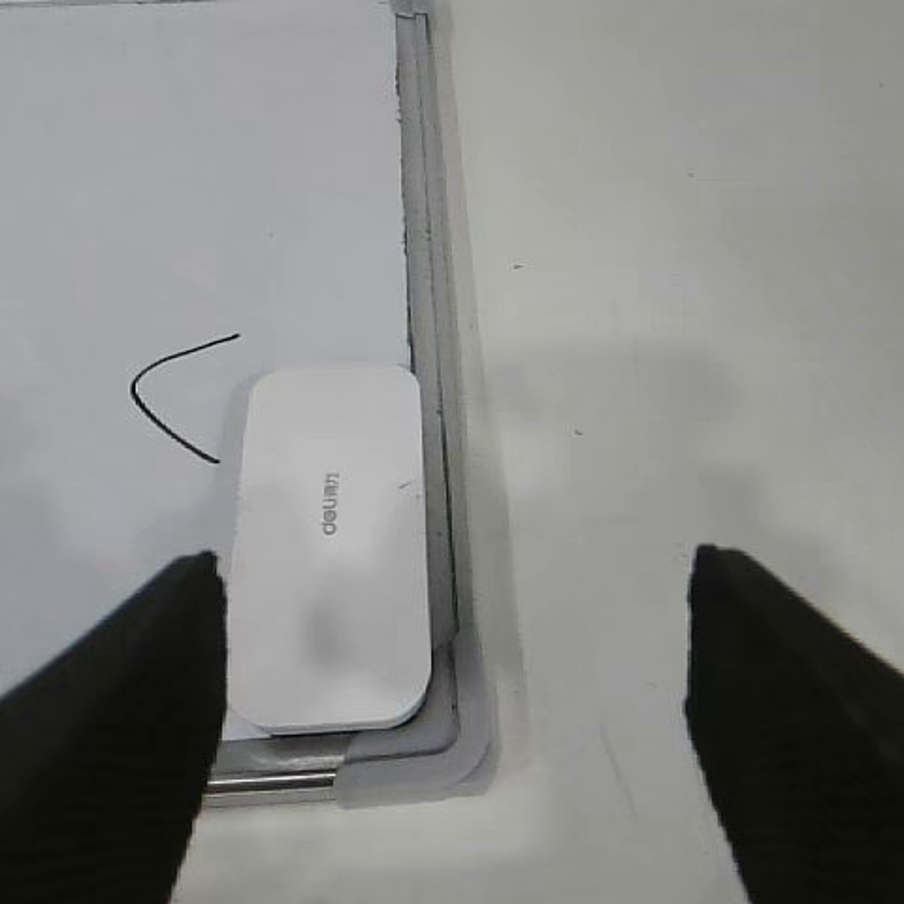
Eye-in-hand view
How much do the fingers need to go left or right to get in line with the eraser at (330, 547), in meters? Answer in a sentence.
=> Relative to the jaws, the side-to-side position of the eraser at (330, 547) is 0.036 m to the left.
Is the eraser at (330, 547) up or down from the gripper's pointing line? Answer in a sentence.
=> In gripper coordinates, pointing straight at the eraser at (330, 547) requires the gripper to move down.
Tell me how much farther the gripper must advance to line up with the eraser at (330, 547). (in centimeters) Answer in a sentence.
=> Moving straight along its axis, the tool tip reaches the level of the eraser at (330, 547) after 15.1 cm.
